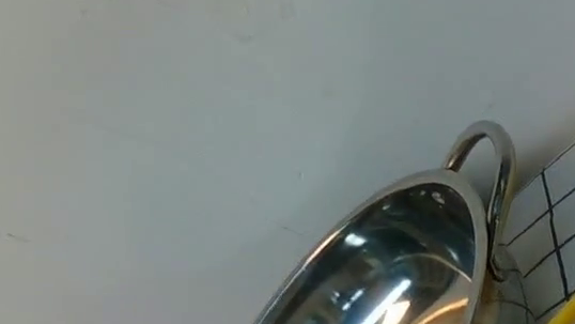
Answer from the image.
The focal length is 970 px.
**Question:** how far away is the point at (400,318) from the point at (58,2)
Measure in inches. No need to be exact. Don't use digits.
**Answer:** Eleven inches

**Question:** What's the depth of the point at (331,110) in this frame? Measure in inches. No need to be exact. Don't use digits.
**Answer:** Twenty-four inches

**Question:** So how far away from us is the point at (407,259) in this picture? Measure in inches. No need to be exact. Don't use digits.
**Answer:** Twenty-four inches

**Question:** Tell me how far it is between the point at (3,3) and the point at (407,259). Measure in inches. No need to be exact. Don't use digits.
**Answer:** Eleven inches

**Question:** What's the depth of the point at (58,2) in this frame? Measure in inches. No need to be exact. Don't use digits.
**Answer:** Twenty-three inches

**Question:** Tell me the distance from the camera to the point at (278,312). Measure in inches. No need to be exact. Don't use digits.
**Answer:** Twenty-five inches

